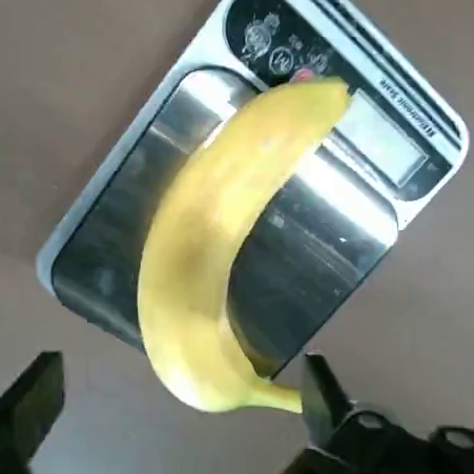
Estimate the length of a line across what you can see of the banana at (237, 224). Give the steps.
True span: about 15.3 cm
Edges: (209, 411), (258, 95)
Span in pixels = sqrt((258 - 209)^2 + (411 - 95)^2) = 320 px
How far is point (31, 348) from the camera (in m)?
0.25
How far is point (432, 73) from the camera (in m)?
0.22
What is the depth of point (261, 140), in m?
0.17
